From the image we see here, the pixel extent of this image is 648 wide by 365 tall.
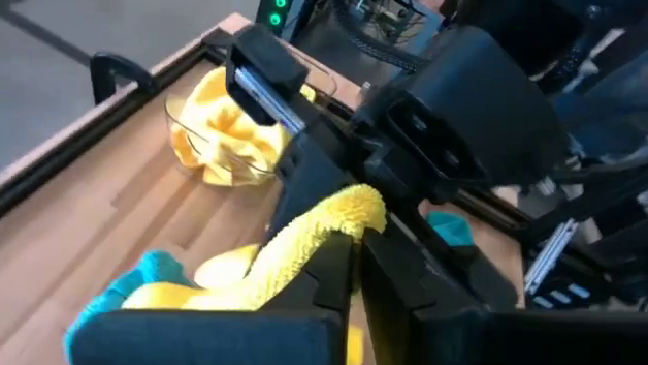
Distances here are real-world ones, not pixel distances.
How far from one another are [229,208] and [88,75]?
4.920ft

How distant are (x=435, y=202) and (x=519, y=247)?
63.1cm

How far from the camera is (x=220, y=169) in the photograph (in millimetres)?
442

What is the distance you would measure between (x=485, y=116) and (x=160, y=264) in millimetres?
318

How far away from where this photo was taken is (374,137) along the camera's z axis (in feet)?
0.534

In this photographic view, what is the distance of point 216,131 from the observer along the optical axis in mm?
421

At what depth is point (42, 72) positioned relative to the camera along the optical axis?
4.751 ft

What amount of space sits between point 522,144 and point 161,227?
420 mm

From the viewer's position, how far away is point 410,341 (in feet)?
0.192

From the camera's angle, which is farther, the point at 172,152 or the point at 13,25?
the point at 13,25

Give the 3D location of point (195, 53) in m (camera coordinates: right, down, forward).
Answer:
(-0.233, -0.234, 0.608)

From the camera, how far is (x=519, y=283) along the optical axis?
2.033 ft

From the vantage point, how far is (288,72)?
0.157m

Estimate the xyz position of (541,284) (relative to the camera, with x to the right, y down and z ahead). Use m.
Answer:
(0.486, 0.229, 0.733)

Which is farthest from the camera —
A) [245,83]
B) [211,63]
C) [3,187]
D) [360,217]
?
[211,63]

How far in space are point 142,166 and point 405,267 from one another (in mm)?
471

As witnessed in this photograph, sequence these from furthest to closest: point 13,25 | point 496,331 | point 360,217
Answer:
1. point 13,25
2. point 360,217
3. point 496,331

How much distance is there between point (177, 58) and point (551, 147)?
1.987ft

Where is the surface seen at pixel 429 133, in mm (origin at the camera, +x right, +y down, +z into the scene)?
(44, -20, 138)

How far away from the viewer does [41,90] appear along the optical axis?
4.589 feet

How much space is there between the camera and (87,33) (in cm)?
166.2

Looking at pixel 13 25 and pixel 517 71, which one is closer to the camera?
pixel 517 71

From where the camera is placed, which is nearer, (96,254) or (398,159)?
(398,159)
